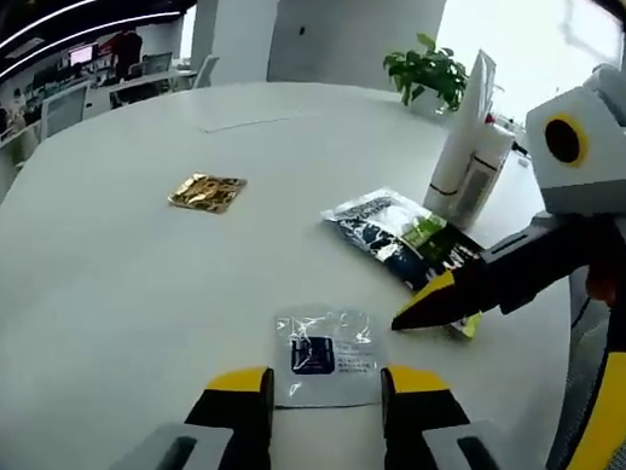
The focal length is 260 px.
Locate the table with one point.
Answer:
(105,278)

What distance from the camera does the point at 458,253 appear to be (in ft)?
0.70

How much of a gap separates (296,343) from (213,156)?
269mm

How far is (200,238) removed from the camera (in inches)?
7.46

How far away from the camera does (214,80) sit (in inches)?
91.88

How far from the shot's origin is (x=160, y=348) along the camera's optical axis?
117 mm

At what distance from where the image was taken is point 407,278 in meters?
0.18

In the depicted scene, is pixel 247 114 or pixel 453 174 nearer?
pixel 453 174

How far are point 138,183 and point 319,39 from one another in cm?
328.6

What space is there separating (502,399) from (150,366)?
0.723 ft

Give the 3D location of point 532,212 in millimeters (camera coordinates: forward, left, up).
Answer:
(363, -426, 55)

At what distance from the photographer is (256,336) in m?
0.14

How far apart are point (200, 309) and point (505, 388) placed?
21.2 cm

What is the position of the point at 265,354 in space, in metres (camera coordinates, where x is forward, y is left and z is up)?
(0.127, 0.027, -0.065)

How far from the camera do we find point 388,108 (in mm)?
832

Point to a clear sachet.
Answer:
[325, 357]

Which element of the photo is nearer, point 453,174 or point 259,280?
point 259,280

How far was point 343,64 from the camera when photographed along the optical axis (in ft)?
8.20

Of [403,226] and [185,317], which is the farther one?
[403,226]
